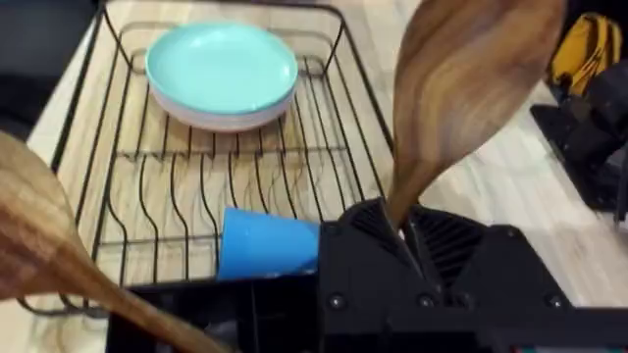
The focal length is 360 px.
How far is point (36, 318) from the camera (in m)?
0.30
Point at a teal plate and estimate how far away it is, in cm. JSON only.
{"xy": [223, 69], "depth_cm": 44.9}
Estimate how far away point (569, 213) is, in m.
0.47
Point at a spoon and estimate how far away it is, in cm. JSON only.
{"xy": [46, 265], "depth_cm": 16.1}
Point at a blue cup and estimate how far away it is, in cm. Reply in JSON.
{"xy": [269, 250], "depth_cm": 27.4}
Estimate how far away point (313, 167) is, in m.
0.44
